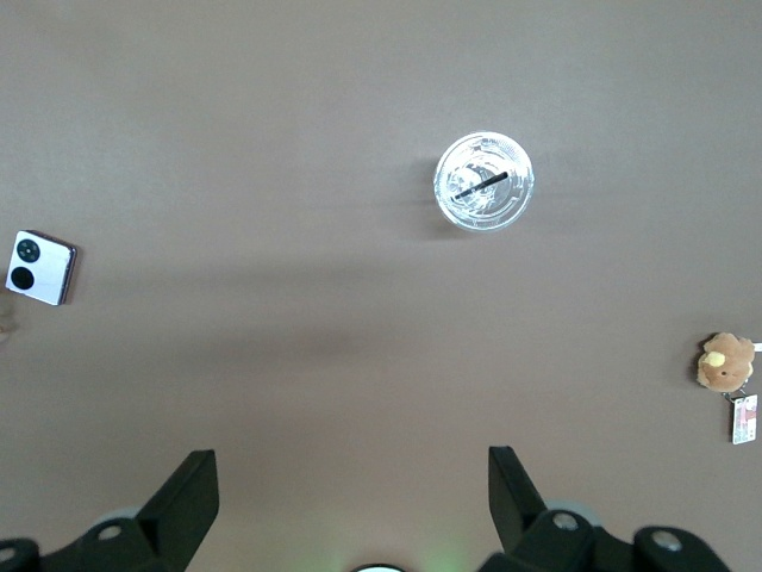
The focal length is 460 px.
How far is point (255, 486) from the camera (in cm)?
68.6
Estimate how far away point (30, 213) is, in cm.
61.9
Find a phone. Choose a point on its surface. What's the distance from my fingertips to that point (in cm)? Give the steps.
Where the fingertips would meet: pixel (353, 455), depth ≈ 16.4 cm
Phone: pixel (42, 267), depth ≈ 61.5 cm
Ahead = object depth - fingertip depth = 61.5 - 16.4 = 45.1 cm
Right of the fingertips ≈ -44.9 cm
Down from the fingertips ≈ -8.7 cm
Total distance = √(ahead² + right² + down²) = √(45.1² + (-44.9)² + (-8.7)²) = 64.2 cm
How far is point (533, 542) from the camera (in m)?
0.099
